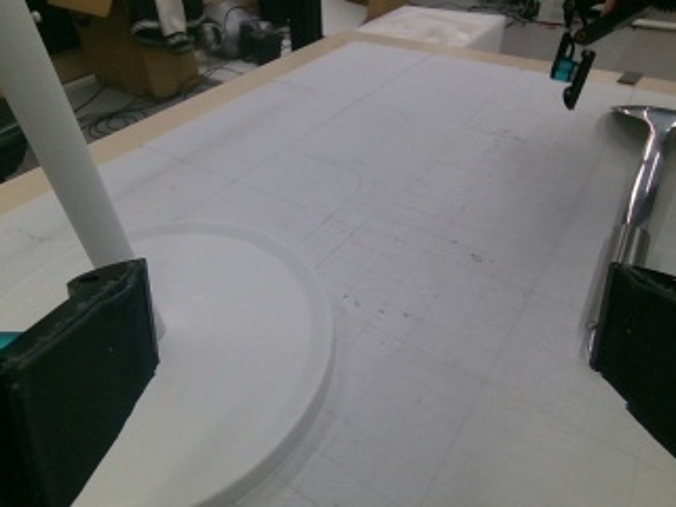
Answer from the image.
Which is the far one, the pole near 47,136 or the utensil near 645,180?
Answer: the utensil
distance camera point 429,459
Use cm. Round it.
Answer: ~21cm
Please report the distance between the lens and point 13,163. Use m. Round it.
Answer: ~1.00m
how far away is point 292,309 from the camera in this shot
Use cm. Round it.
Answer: ~27cm
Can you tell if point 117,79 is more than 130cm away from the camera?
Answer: yes
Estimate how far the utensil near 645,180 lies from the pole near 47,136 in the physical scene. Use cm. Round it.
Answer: ~42cm
